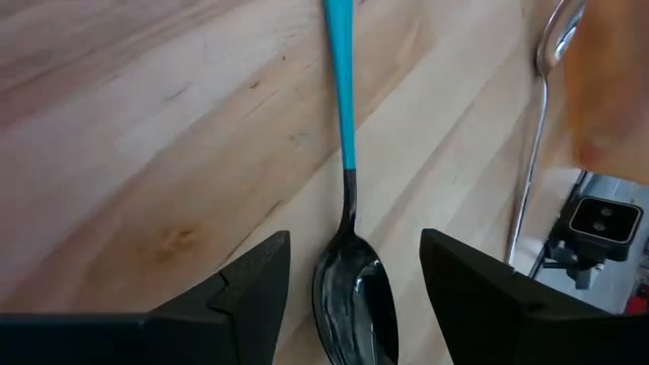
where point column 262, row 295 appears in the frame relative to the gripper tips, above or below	below
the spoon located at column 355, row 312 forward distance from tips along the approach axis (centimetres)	0.6
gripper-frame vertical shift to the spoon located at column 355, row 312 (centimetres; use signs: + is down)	3.4
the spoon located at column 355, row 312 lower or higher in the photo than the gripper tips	lower
